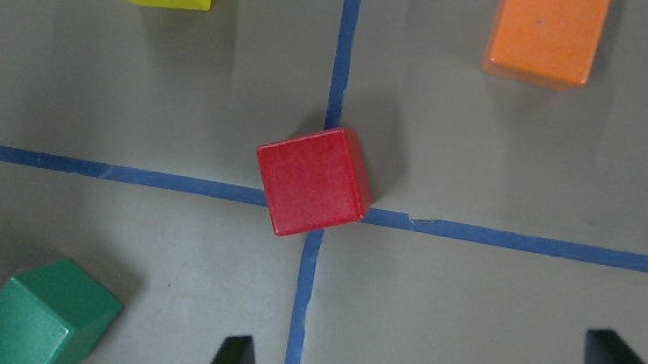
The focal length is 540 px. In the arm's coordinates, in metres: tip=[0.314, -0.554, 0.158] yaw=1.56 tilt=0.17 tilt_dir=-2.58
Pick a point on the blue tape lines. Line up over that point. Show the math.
Blue tape lines: pixel (467, 232)
Where the gripper would land: (422, 253)
Offset right in the image ~ 0.026 m
Offset up in the image ~ 0.012 m
Image right, in the arm's axes = (cos(yaw), sin(yaw)) = (cos(1.56), sin(1.56)) = (0.011, 1.000)
Image up, in the arm's axes = (-sin(yaw), cos(yaw)) = (-1.000, 0.011)
Move = offset right * image right + offset up * image up = 0.026 * (0.011, 1.000) + 0.012 * (-1.000, 0.011) = (-0.012, 0.026) m
Target = tip + move = (0.314, -0.554) + (-0.012, 0.026) = (0.302, -0.528) m
Length of the move = sqrt((-0.012)**2 + 0.026**2) = 0.029 m
Lined up before the move (within 0.02 m)? 0.029 >= 0.02, so no
